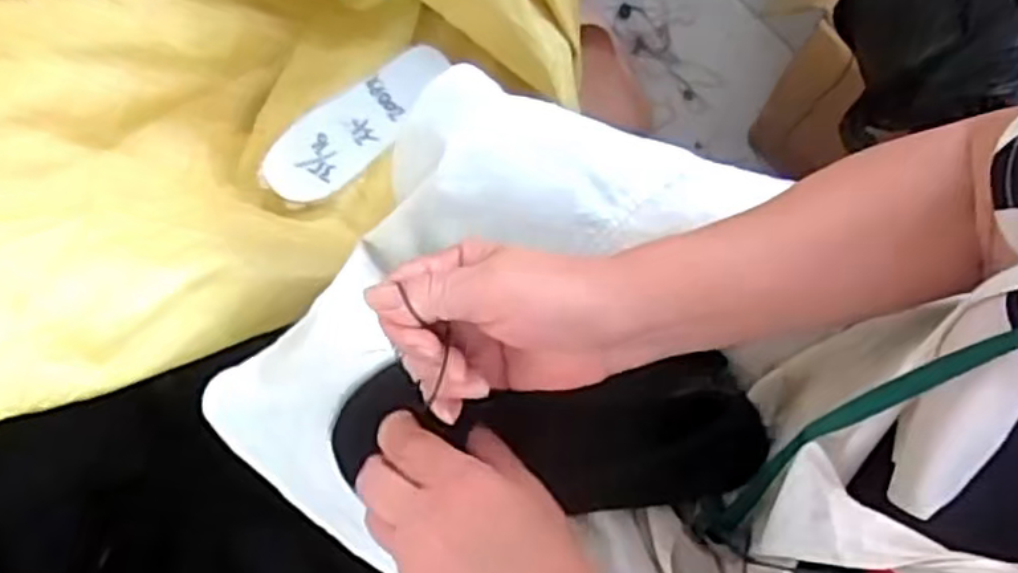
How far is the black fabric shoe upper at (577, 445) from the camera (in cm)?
47.2
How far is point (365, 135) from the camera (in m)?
0.795
